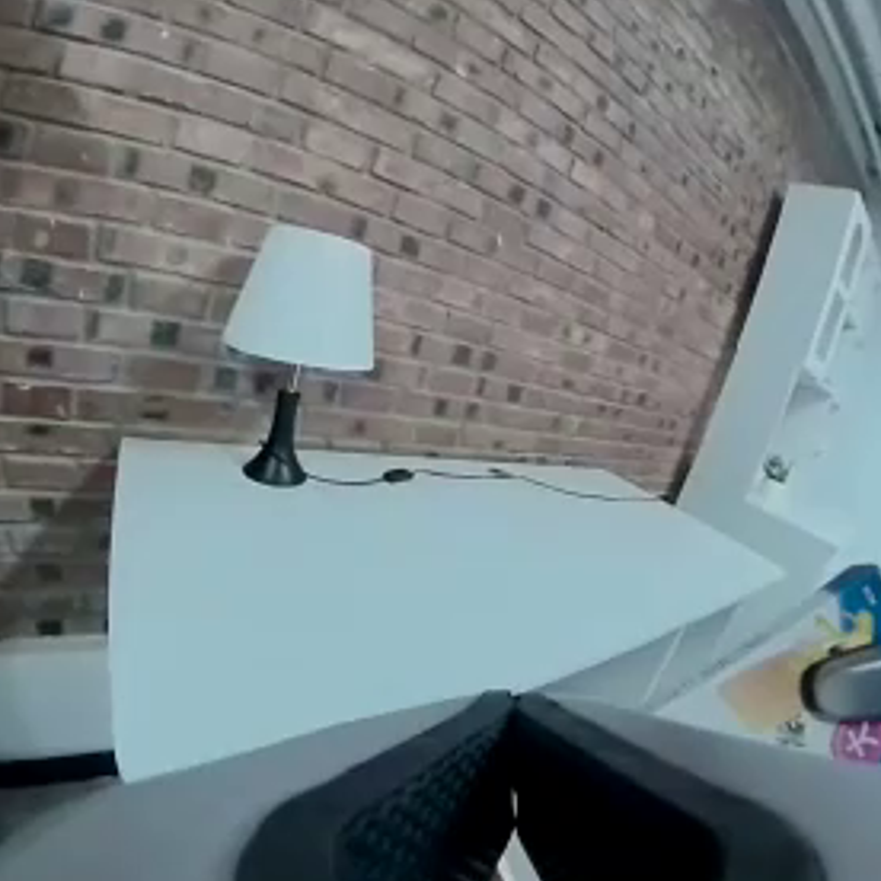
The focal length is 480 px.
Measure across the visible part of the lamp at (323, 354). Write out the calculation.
True span ≈ 17.2 cm
Opposite edges: (244, 354), (371, 354)
Span in pixels = 371 − 244 = 127 px
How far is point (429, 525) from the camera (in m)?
0.745
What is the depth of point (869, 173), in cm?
217.9
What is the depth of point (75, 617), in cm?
67.7
